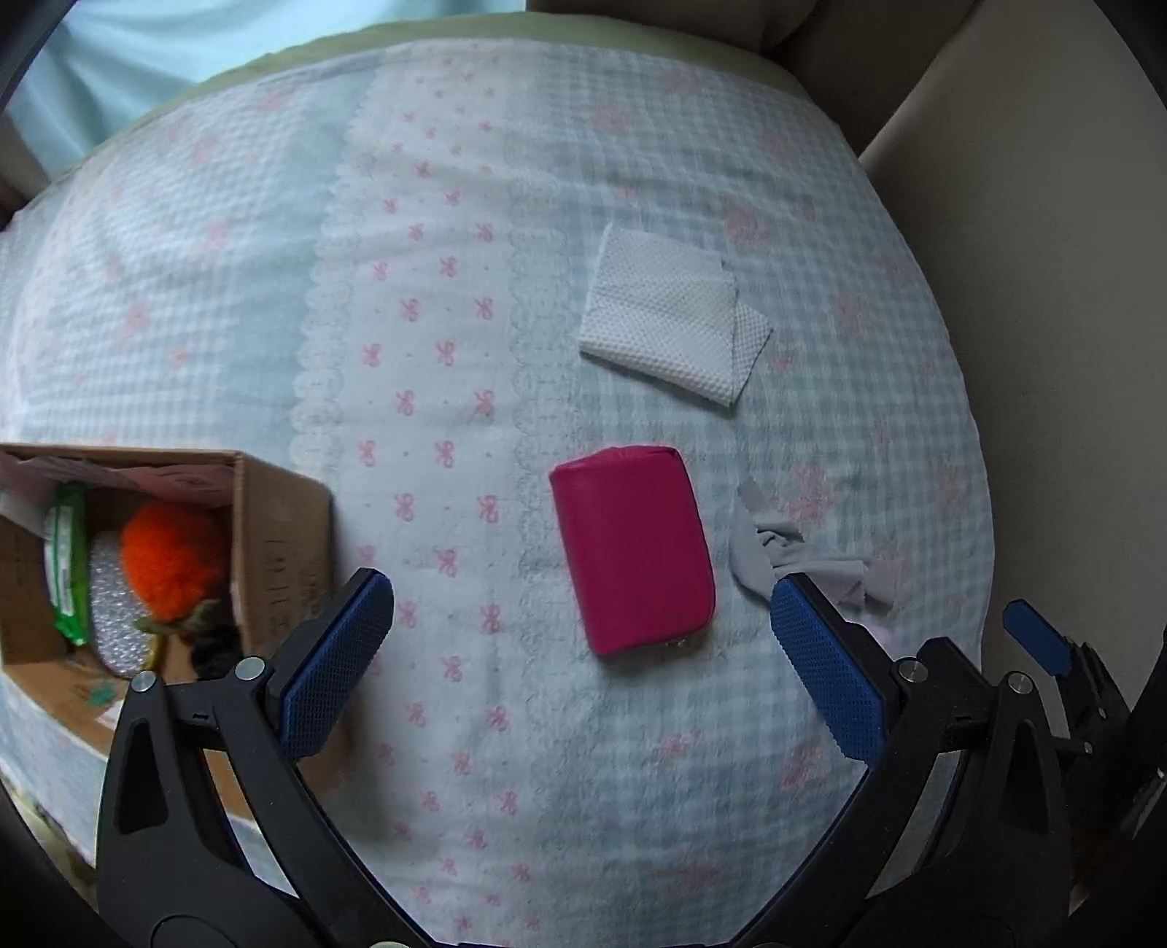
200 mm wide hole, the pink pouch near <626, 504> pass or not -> Yep
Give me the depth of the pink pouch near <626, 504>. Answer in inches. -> 8.4 in
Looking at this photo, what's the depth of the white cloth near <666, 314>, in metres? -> 0.271 m
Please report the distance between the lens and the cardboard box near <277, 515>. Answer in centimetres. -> 16.3 cm
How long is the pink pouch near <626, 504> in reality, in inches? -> 3.9 in
